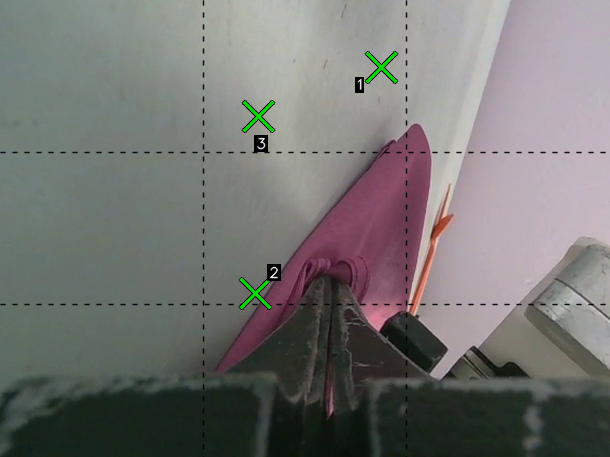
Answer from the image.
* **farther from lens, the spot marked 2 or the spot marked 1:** spot marked 1
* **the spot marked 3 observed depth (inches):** 3.6
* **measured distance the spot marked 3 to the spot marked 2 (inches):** 1.9
